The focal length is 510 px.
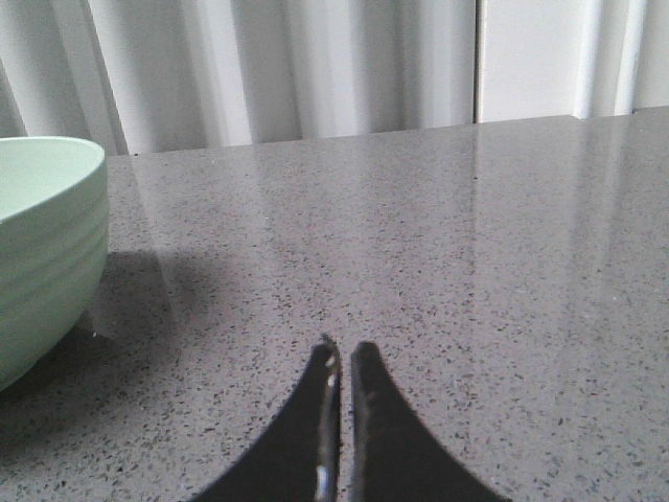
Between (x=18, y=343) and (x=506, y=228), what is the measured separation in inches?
11.86

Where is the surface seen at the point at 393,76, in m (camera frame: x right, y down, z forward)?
(0.069, -0.206, 0.647)

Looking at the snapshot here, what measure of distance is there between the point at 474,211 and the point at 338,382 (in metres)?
0.327

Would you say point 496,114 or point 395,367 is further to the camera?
point 496,114

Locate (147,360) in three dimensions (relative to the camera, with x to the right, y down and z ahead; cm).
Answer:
(-9.8, 6.2, 26.5)

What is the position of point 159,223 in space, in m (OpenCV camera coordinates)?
(-0.152, -0.014, 0.436)

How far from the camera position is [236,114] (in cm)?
65.0

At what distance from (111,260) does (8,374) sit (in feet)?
0.525

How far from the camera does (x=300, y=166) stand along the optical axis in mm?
552

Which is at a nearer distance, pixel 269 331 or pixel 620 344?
pixel 620 344

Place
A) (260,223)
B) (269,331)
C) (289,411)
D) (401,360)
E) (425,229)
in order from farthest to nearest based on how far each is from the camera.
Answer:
(260,223) > (425,229) > (269,331) > (401,360) > (289,411)

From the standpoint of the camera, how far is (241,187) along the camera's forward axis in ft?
1.651

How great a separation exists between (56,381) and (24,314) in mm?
63

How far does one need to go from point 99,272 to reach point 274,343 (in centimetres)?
9.5

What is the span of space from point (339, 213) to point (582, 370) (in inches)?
9.18

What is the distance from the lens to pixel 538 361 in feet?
0.782

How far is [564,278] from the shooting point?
30.1 cm

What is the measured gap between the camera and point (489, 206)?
0.407 meters

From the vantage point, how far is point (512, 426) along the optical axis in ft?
0.673

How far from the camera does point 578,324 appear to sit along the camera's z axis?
0.260m

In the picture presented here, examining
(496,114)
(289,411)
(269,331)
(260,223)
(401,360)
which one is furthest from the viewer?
(496,114)

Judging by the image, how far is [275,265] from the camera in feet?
1.147
